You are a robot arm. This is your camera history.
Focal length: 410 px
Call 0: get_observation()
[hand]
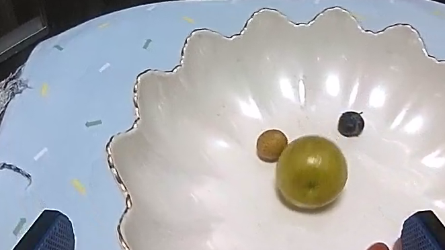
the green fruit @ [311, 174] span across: 4.7 cm
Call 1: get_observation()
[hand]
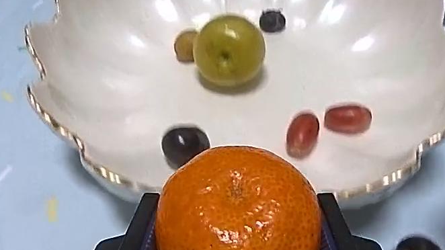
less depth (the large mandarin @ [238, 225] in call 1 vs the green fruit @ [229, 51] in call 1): the large mandarin
